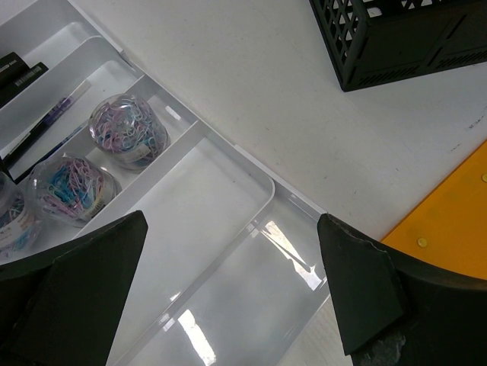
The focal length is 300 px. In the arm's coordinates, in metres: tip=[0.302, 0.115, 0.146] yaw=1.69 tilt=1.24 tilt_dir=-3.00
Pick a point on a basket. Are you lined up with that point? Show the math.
Basket: pixel (381, 41)
Spot straight below the gripper: (245, 254)
Error right in the image: about 0.120 m
Error up in the image: about 0.168 m
Image right, in the arm's axes = (cos(yaw), sin(yaw)) = (cos(1.69), sin(1.69)) = (-0.119, 0.993)
Image up, in the arm's axes = (-sin(yaw), cos(yaw)) = (-0.993, -0.119)
Move = error right * image right + error up * image up = 0.120 * (-0.119, 0.993) + 0.168 * (-0.993, -0.119) = (-0.181, 0.099) m
New position = tip + move = (0.302, 0.115) + (-0.181, 0.099) = (0.121, 0.214) m
Distance to move = sqrt((-0.181)^2 + 0.099^2) = 0.206 m
Lined up (within 0.02 m)? 0.206 >= 0.02, so no
